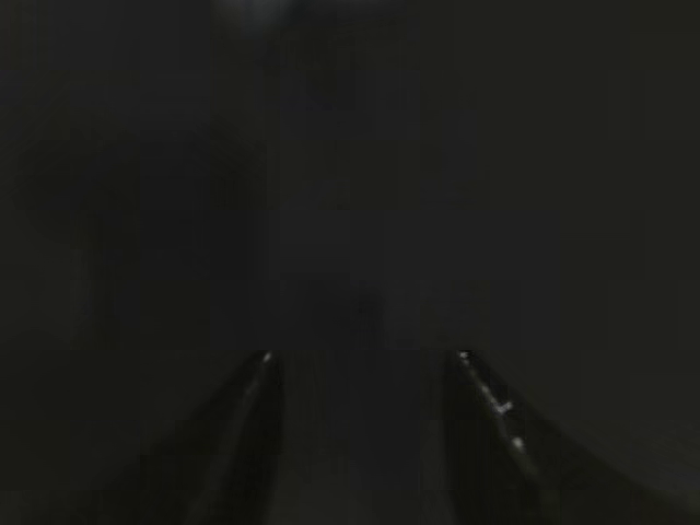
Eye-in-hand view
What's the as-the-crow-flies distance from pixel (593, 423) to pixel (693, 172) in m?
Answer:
0.081 m
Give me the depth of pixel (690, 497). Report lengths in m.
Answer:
0.159 m
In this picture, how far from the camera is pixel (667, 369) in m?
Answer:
0.160 m
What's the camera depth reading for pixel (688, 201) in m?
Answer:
0.163 m
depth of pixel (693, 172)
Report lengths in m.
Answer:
0.164 m
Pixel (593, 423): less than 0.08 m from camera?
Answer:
no
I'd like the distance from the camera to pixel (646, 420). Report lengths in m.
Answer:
0.159 m
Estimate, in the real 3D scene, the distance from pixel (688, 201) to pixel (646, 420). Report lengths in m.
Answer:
0.066 m
